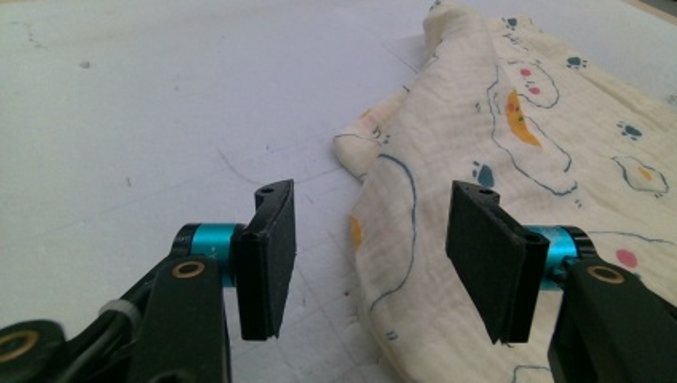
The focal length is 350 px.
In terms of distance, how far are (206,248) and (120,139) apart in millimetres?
131

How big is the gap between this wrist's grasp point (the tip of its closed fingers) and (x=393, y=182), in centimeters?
2.1

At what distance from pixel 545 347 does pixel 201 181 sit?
157 millimetres

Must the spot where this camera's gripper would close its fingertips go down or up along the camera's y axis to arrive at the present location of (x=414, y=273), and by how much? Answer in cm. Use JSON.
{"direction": "down", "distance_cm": 2.2}

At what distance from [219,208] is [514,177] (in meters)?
0.133

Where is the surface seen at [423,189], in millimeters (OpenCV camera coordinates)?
(32, -1, 129)

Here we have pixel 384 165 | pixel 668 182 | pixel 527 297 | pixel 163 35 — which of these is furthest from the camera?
pixel 163 35

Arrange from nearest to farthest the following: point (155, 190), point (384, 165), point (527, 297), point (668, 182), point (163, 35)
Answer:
point (527, 297)
point (384, 165)
point (155, 190)
point (668, 182)
point (163, 35)

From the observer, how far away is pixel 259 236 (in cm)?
7.2

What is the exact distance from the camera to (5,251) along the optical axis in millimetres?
131

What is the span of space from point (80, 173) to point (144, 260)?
2.33 inches

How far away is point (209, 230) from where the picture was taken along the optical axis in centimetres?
8.0

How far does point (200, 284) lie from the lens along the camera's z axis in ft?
0.205

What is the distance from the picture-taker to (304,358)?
12.1 cm

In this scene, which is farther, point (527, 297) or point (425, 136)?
point (425, 136)

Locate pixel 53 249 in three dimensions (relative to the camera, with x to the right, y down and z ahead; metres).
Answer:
(-0.111, 0.023, 0.134)

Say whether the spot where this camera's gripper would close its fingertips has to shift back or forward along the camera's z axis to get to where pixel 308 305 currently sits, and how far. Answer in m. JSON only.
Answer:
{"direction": "forward", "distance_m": 0.019}

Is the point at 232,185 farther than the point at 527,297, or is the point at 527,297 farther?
the point at 232,185

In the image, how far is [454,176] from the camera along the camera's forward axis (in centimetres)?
13.9

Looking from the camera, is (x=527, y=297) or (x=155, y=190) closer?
(x=527, y=297)

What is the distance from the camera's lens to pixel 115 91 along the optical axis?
0.636 ft

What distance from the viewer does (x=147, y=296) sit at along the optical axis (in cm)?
6.7

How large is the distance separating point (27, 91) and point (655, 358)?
0.264m

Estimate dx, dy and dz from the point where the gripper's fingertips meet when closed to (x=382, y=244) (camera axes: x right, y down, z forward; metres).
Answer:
(0.006, 0.012, 0.011)

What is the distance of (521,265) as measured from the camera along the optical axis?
0.068 metres

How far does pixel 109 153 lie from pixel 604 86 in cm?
33.7

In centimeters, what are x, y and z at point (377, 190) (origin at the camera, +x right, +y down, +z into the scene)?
(1.5, 0.0, 13.0)
